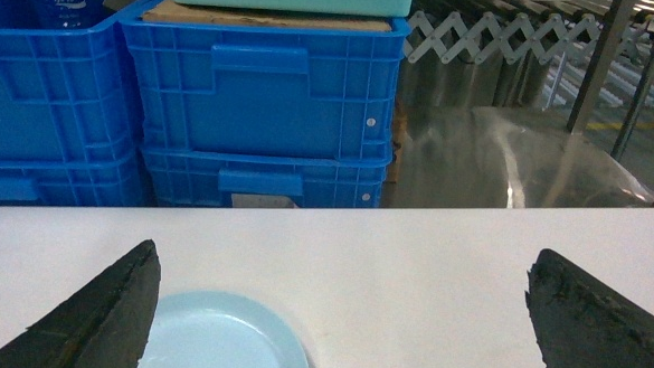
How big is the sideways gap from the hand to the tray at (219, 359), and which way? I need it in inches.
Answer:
left: 3.0
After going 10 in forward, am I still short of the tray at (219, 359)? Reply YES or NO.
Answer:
NO
